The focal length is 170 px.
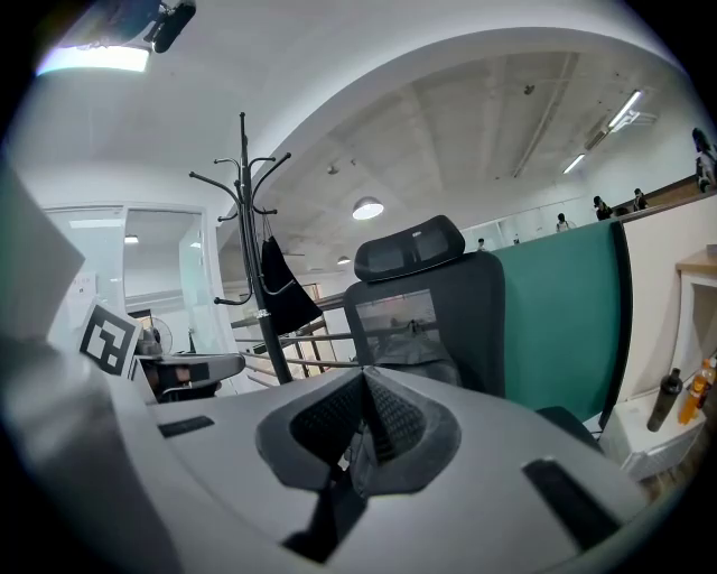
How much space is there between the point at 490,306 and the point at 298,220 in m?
4.52

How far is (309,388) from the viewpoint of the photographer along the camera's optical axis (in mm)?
74

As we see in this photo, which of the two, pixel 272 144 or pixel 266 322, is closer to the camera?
pixel 266 322

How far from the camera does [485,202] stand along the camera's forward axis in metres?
4.27

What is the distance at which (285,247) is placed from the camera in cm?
478.8

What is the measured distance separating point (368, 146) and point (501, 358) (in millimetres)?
3455

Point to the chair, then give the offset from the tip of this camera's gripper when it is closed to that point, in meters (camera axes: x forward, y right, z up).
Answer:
[421, 303], offset (0.396, 0.180, -0.005)

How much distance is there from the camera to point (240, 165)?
19.18 inches

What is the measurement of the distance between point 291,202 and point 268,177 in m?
2.44

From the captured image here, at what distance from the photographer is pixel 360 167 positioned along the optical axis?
2.96 metres

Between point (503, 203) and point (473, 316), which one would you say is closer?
point (473, 316)

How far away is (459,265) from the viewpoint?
45.1 cm

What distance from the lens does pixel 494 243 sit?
4684mm

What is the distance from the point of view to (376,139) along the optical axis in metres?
2.41

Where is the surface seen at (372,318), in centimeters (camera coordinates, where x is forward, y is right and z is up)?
(56.9, 2.4, -11.8)

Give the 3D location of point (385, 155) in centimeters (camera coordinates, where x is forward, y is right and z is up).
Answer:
(283.3, 40.1, 253.0)

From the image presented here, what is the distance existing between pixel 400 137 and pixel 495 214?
392.3 centimetres

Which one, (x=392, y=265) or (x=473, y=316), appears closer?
(x=473, y=316)
